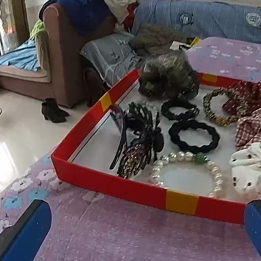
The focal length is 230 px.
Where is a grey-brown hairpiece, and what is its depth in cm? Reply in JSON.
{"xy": [166, 76], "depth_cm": 30.8}
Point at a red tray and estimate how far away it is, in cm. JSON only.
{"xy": [113, 184], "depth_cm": 18.9}
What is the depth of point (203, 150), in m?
0.24
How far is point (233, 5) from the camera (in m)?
1.58
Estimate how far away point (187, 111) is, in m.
0.28
